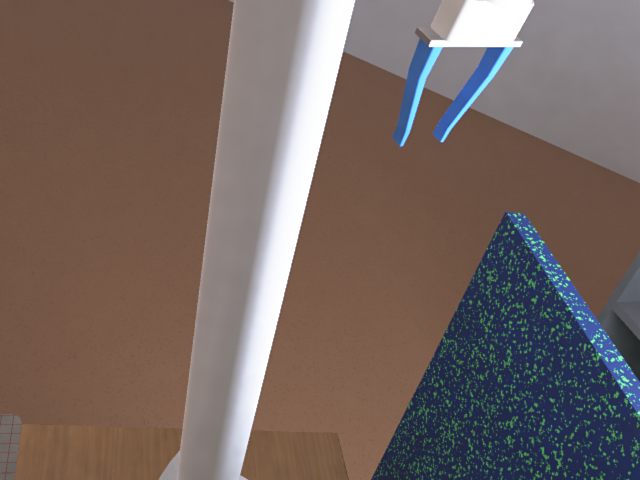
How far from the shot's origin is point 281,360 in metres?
1.752

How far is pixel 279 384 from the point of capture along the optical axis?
5.536ft

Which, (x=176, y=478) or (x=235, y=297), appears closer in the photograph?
(x=235, y=297)

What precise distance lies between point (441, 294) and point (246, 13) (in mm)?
1930

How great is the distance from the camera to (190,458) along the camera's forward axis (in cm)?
49.4

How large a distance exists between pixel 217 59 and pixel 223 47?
0.146m

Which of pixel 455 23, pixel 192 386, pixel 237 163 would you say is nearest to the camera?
pixel 237 163

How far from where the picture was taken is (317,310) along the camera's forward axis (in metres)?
1.937

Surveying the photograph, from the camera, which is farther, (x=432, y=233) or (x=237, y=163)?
(x=432, y=233)

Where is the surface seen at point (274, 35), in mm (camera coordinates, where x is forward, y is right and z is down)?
(271, -17, -76)

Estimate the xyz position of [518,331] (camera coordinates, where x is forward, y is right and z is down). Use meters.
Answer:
(0.623, 0.168, 0.078)

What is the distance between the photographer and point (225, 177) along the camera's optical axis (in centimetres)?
32.7

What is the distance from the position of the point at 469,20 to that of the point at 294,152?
34.3 cm

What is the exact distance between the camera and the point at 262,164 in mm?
312

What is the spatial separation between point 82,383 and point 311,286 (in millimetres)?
693

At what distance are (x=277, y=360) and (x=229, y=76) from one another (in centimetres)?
149.3

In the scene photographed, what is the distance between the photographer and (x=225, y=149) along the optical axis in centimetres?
31.8

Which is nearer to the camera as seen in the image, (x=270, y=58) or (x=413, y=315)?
(x=270, y=58)

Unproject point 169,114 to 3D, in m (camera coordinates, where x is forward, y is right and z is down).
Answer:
(2.577, -0.528, -0.441)

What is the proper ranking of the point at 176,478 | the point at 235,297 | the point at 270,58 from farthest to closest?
1. the point at 176,478
2. the point at 235,297
3. the point at 270,58

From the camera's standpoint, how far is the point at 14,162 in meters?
2.100

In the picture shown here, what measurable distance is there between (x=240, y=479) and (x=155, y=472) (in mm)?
167

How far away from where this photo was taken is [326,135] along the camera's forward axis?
2779 mm
